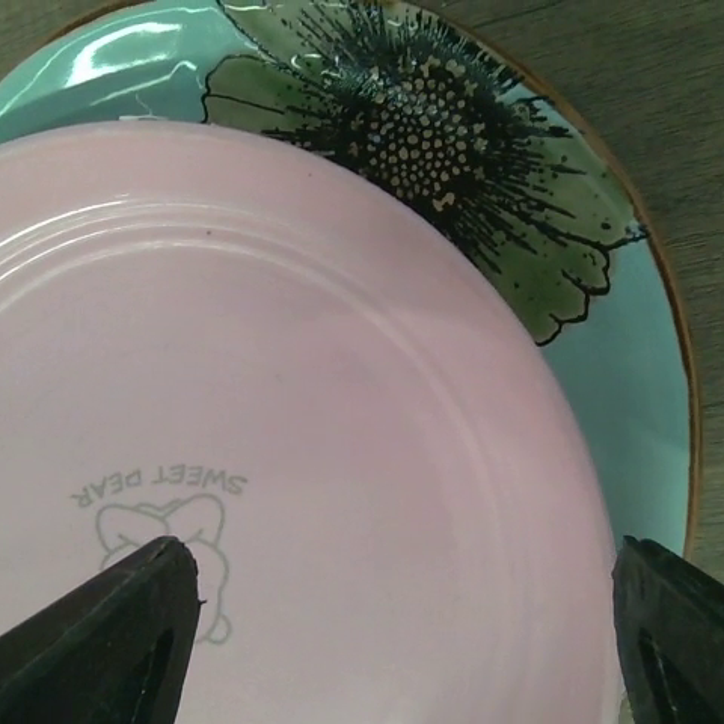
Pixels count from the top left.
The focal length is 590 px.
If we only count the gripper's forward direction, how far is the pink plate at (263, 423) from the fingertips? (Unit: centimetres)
4.3
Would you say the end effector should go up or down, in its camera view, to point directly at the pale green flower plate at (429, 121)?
up
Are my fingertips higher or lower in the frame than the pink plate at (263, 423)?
lower
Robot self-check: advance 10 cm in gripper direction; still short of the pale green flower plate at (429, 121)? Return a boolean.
false
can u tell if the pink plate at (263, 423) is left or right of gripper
left
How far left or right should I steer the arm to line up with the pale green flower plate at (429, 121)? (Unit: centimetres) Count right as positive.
+0.5
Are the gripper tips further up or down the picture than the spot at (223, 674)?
up
